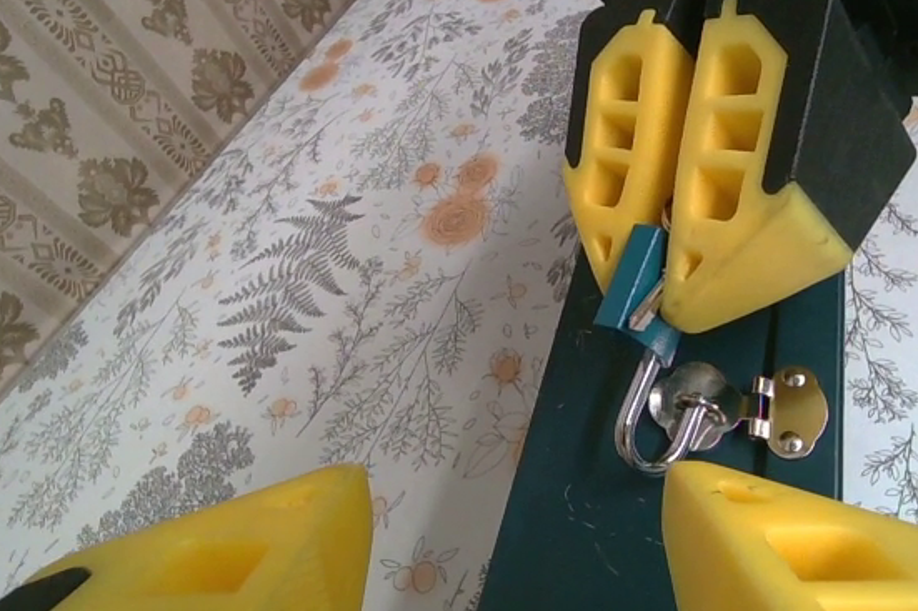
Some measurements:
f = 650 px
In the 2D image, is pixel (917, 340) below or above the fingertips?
above
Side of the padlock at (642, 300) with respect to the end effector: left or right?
right
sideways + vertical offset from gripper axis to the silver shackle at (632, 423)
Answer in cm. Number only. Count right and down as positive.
(2.9, 2.9)
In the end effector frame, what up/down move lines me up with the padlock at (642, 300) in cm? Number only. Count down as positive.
-0.5
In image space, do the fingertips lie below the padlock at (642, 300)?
yes
